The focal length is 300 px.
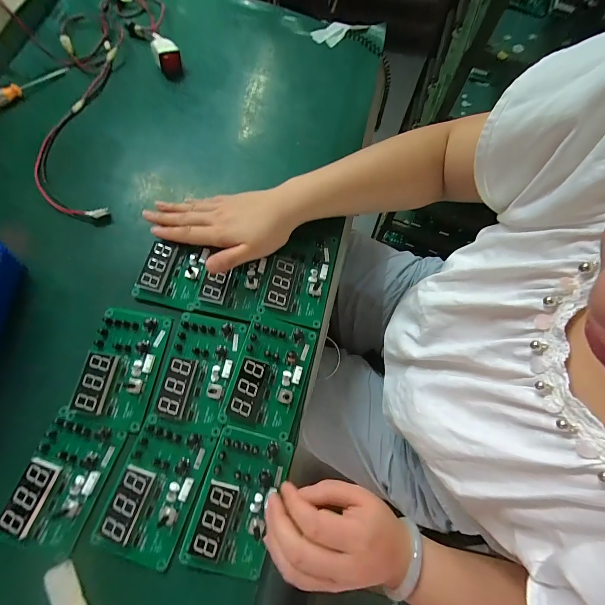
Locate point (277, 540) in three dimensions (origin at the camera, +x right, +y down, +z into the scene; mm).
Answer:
(-21, 194, 246)

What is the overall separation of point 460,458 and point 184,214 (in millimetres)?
376

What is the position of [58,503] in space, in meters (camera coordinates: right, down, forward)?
(-0.233, 0.192, 0.287)

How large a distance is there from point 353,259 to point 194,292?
0.291 metres

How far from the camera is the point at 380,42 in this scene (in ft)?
1.692

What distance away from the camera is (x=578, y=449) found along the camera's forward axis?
18.8 cm

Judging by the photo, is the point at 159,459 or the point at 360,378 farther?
the point at 360,378

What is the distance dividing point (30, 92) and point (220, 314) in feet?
1.523

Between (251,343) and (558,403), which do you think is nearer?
(558,403)

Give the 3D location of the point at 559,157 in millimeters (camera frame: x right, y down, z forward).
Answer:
(178, -101, 209)

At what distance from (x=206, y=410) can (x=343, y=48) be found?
22.89 inches

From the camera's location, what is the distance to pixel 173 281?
358mm

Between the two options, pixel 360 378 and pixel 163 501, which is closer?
pixel 163 501

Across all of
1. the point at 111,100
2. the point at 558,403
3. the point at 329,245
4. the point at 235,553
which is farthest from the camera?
the point at 111,100

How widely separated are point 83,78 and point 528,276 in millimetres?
676

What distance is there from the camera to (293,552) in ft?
0.752

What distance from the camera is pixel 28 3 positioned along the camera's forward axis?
458mm

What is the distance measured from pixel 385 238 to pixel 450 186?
2.220 feet

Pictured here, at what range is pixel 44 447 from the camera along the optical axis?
0.301 metres

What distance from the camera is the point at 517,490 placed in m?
0.213

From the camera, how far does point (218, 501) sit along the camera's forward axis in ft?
0.935

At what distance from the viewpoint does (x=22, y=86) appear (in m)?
0.451

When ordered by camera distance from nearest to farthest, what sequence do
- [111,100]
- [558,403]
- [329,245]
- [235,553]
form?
[558,403] < [235,553] < [329,245] < [111,100]
